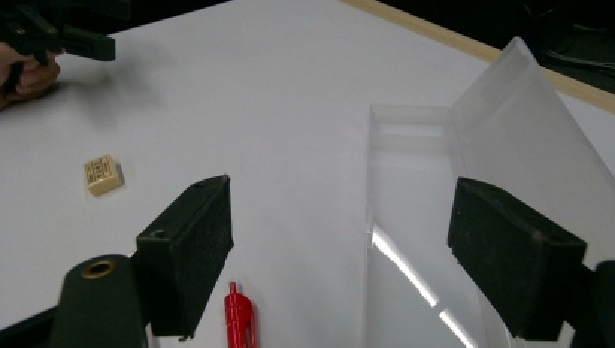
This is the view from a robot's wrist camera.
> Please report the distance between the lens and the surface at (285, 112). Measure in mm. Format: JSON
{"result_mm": 330}
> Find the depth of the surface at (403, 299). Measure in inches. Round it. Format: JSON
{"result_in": 8}
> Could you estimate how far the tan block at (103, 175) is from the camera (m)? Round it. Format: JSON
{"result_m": 0.26}
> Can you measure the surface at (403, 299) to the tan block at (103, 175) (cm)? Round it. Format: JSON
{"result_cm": 25}
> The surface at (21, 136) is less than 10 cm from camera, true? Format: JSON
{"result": false}
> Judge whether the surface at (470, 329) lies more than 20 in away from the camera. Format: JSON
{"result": false}
